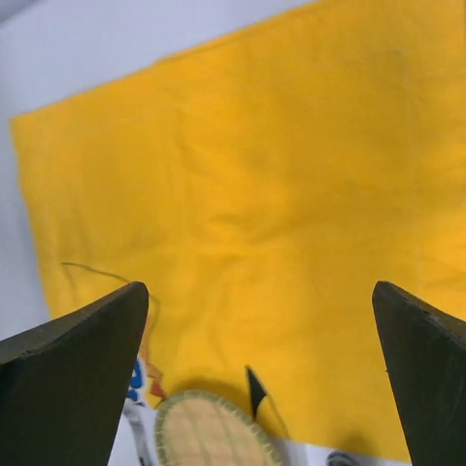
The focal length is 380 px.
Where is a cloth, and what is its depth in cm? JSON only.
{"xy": [289, 164], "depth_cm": 32.7}
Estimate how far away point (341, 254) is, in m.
0.320
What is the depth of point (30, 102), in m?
0.484
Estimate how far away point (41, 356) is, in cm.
7.9
